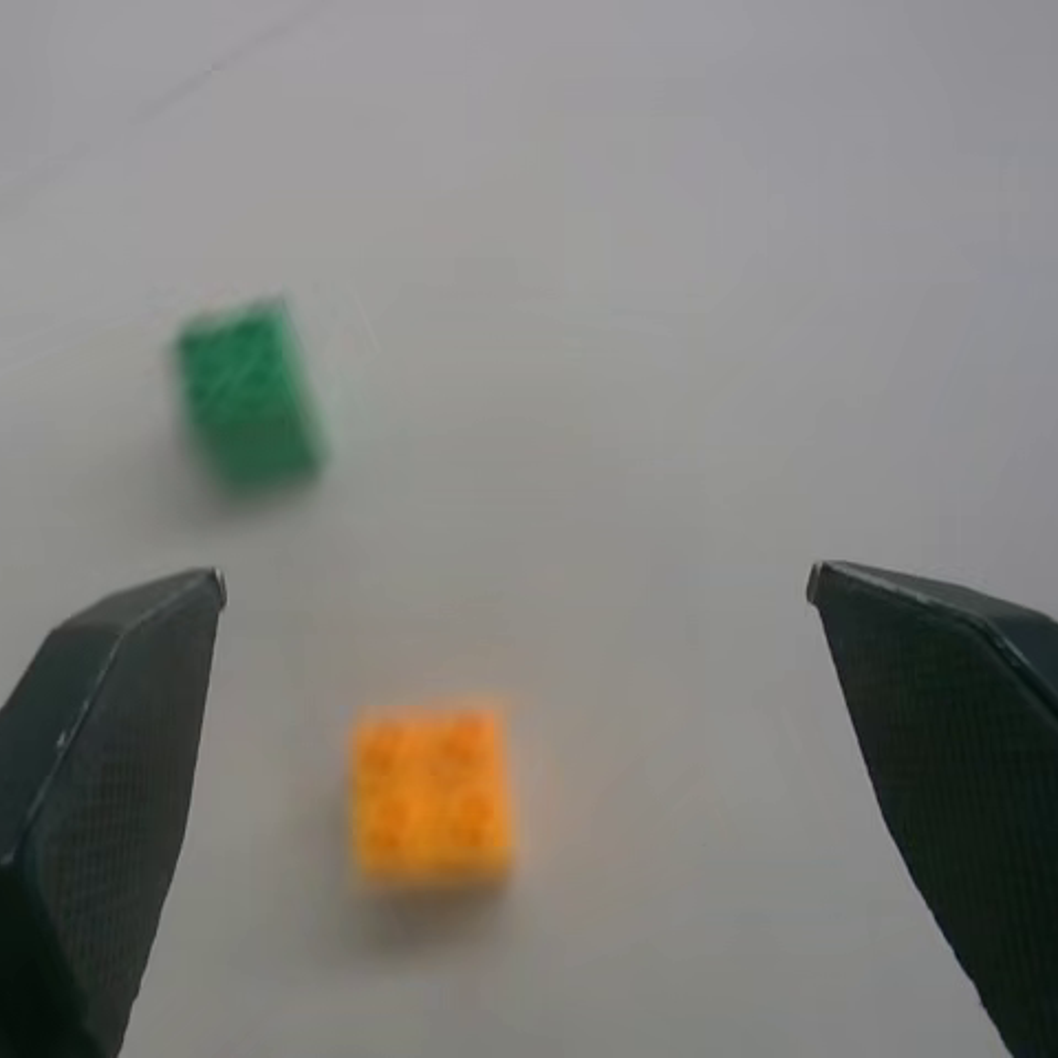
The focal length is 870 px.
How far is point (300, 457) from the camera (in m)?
0.24
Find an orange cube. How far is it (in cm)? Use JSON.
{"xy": [430, 825], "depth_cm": 17.0}
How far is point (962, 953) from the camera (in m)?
0.07
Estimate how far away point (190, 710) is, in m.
0.09
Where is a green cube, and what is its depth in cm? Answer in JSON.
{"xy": [243, 384], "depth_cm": 22.2}
